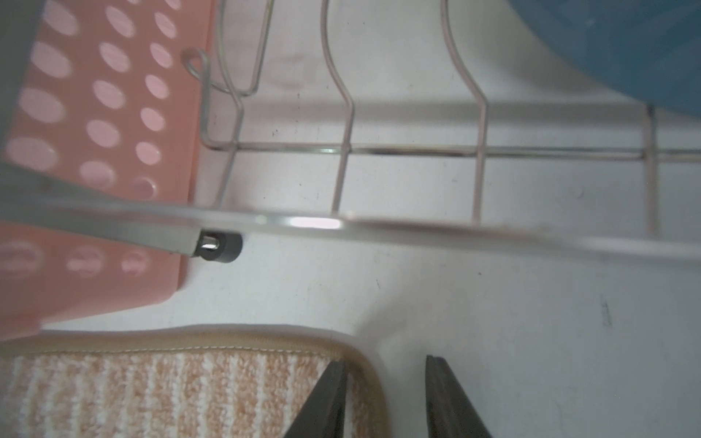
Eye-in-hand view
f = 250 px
Operator: What movement along the gripper's own three axes takes its tips to the pink basket at (106,125)?
1: 8.7 centimeters to the right; 7.9 centimeters up; 2.5 centimeters forward
2: 8.7 centimeters to the right; 7.9 centimeters down; 2.5 centimeters forward
3: 8.7 centimeters to the left; 7.9 centimeters down; 2.5 centimeters forward
4: 8.7 centimeters to the left; 7.9 centimeters up; 2.5 centimeters forward
Robot: 4: 8.7 centimeters to the left; 7.9 centimeters up; 2.5 centimeters forward
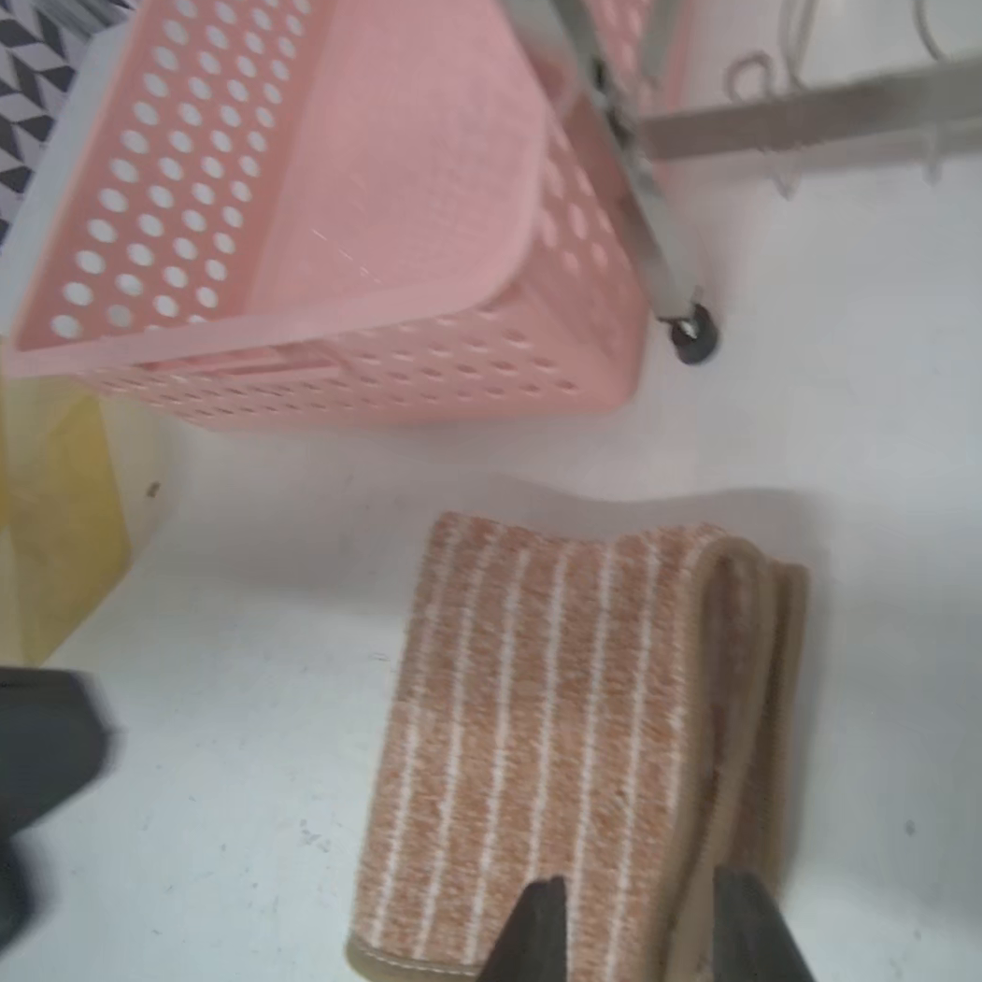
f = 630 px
Operator: What movement along the gripper's own three axes takes its tips to the pink basket at (333,246)?
1: 11.7 centimeters to the left; 6.7 centimeters up; 26.6 centimeters forward
2: 11.7 centimeters to the right; 6.7 centimeters up; 26.6 centimeters forward
3: 11.7 centimeters to the right; 6.7 centimeters down; 26.6 centimeters forward
4: 11.7 centimeters to the left; 6.7 centimeters down; 26.6 centimeters forward
Robot: 1: 11.7 centimeters to the left; 6.7 centimeters up; 26.6 centimeters forward
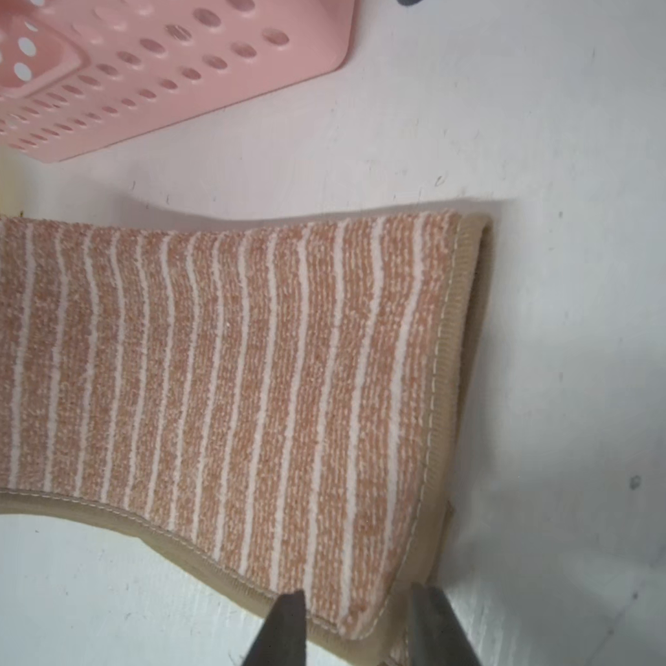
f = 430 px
Operator: What movement along the gripper's own three axes takes its tips to the pink basket at (54,54)?
1: 9.0 centimeters to the right; 10.7 centimeters down; 11.6 centimeters forward
2: 9.0 centimeters to the right; 10.7 centimeters up; 11.6 centimeters forward
3: 9.0 centimeters to the left; 10.7 centimeters up; 11.6 centimeters forward
4: 9.0 centimeters to the left; 10.7 centimeters down; 11.6 centimeters forward
Robot: 3: 9.0 centimeters to the left; 10.7 centimeters up; 11.6 centimeters forward
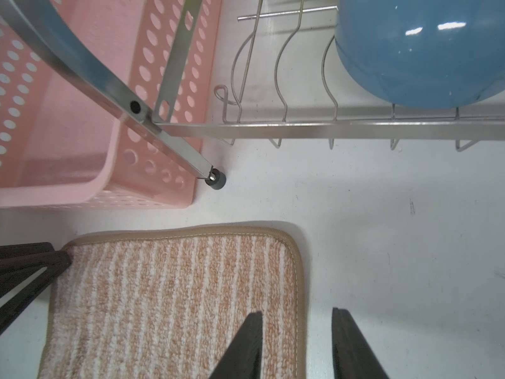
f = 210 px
Operator: What movement along the gripper's own three axes takes its tips to the pink basket at (50,153)?
1: 25.8 centimeters to the left; 1.8 centimeters up; 17.3 centimeters forward
2: 25.8 centimeters to the right; 1.8 centimeters up; 17.3 centimeters forward
Robot: 1: 25.8 centimeters to the left; 1.8 centimeters up; 17.3 centimeters forward
